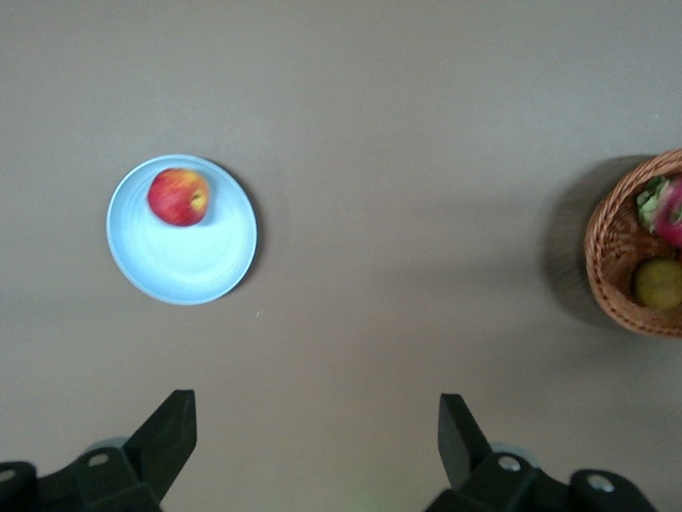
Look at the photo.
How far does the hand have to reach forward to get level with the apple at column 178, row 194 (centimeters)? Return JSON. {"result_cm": 34.6}
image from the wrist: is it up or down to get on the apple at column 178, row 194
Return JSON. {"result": "up"}
